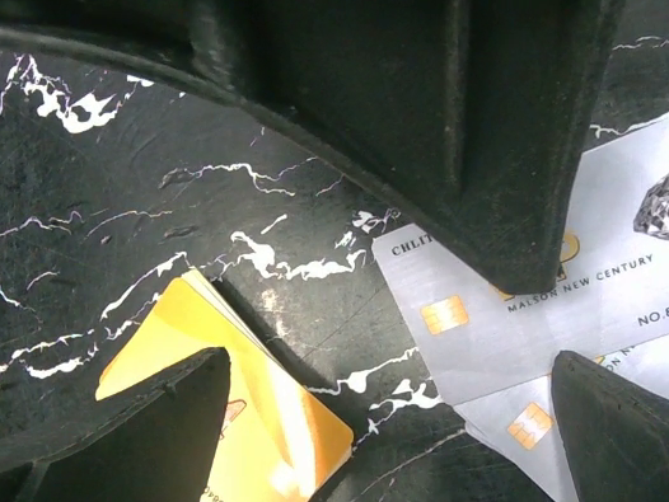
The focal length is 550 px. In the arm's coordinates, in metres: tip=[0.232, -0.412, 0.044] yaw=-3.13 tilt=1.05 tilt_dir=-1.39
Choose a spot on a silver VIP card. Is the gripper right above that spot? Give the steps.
Silver VIP card: pixel (655, 249)
Where the gripper would land: (413, 366)
Gap right in the picture: about 0.072 m
Gap up in the picture: about 0.033 m
Picture right, in the arm's axes = (cos(yaw), sin(yaw)) = (cos(-3.13), sin(-3.13)) = (-1.000, -0.012)
Picture up, in the arm's axes = (-sin(yaw), cos(yaw)) = (0.012, -1.000)
Move = gap right * picture right + gap up * picture up = 0.072 * (-1.000, -0.012) + 0.033 * (0.012, -1.000) = (-0.072, -0.034) m
Goal = tip + move = (0.232, -0.412) + (-0.072, -0.034) = (0.160, -0.446) m
Distance to move = sqrt((-0.072)^2 + (-0.034)^2) = 0.080 m
Lined up (within 0.02 m)? 0.080 >= 0.02, so no
